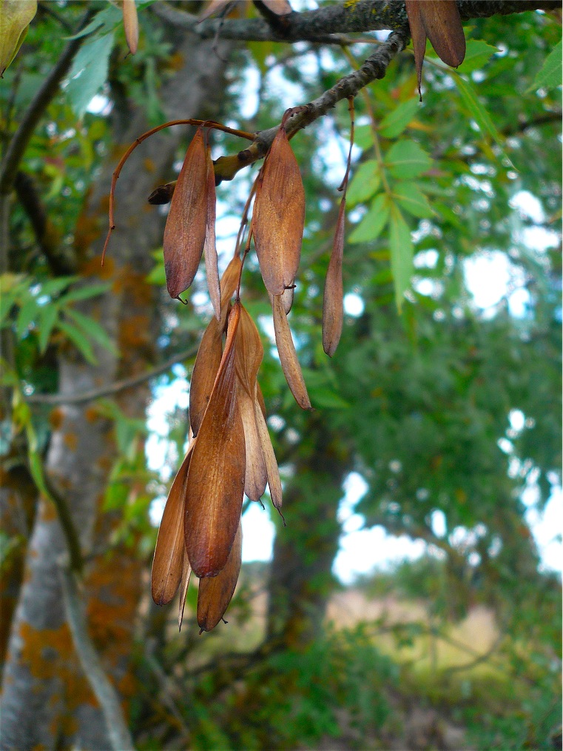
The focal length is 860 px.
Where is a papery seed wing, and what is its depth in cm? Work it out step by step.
Position in the image: (215, 469)
Opposite edges: (204, 575), (236, 303)
Apparent span = √((236 - 204)² + (575 - 303)²) = 274 px
Real span ≈ 3.9 cm
Distance from the camera = focal length × real span / apparent span = 860 × 3.9 / 274 = 12.2 cm
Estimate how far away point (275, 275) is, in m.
0.13
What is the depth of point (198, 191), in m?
0.14
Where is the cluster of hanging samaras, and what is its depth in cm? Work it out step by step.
Position in the image: (231, 369)
Opposite edges: (200, 625), (291, 110)
Apparent span = √((291 - 200)² + (625 - 110)²) = 523 px
Real span ≈ 7.9 cm
Distance from the camera = focal length × real span / apparent span = 860 × 7.9 / 523 = 13.0 cm
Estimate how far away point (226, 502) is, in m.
0.12
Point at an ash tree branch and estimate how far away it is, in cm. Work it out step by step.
Position in the image: (318, 104)
Opposite edges: (216, 178), (408, 38)
Apparent span = √((408 - 216)² + (178 - 38)²) = 238 px
Real span ≈ 3.8 cm
Distance from the camera = focal length × real span / apparent span = 860 × 3.8 / 238 = 13.7 cm
